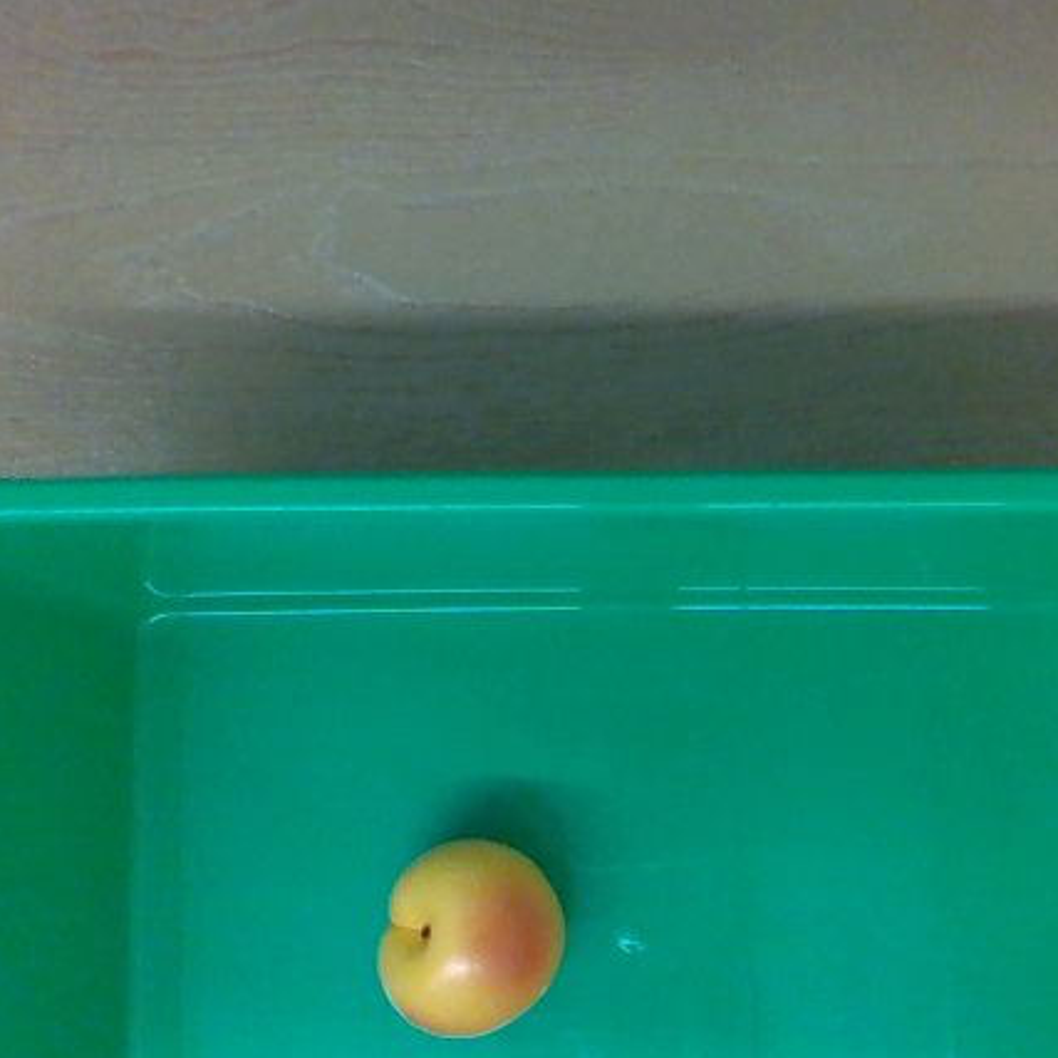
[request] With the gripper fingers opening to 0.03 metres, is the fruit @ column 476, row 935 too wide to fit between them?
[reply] yes
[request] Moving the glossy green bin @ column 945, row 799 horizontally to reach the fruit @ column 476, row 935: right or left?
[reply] left
